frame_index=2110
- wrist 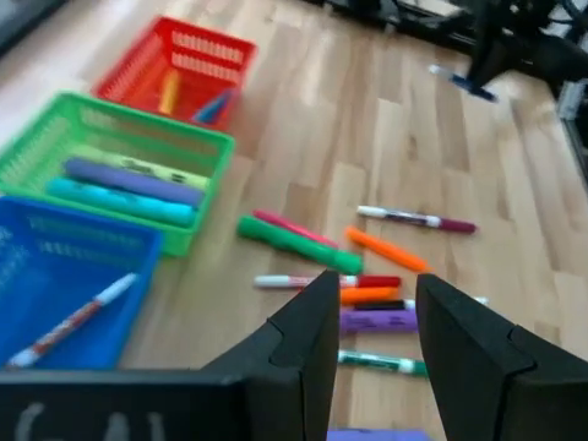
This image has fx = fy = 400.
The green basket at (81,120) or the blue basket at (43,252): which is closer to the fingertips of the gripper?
blue basket

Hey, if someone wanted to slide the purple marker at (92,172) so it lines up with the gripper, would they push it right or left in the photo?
right

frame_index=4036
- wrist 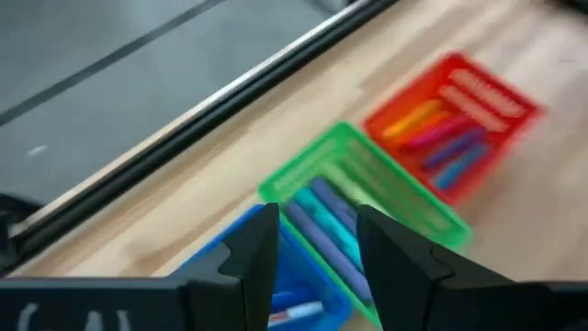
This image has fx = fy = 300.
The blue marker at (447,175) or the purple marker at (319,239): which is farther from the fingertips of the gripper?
blue marker

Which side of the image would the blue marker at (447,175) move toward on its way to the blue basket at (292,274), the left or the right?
left

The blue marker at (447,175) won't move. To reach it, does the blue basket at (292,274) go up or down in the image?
up

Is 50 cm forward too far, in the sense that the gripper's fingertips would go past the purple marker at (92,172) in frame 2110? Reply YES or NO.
YES.

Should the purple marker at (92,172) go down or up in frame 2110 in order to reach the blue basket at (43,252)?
down

